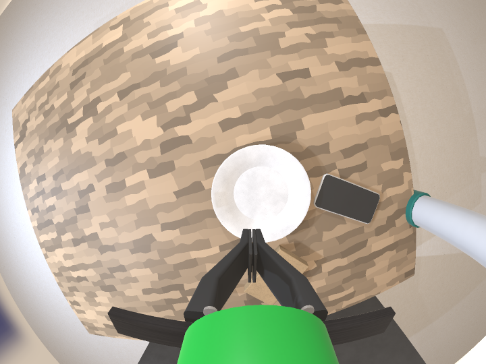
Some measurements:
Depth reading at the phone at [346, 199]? Along the camera's viewing axis, the phone at [346, 199] is 40.4 cm out.
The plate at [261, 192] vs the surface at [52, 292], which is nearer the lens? Depth-wise, of the plate at [261, 192] and the surface at [52, 292], the nearer is the plate at [261, 192].
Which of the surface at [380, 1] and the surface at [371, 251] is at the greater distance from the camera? In this photo, of the surface at [380, 1] and the surface at [371, 251], the more distant one is the surface at [380, 1].
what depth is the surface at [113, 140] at The surface at [113, 140] has a depth from the camera of 42.3 cm.
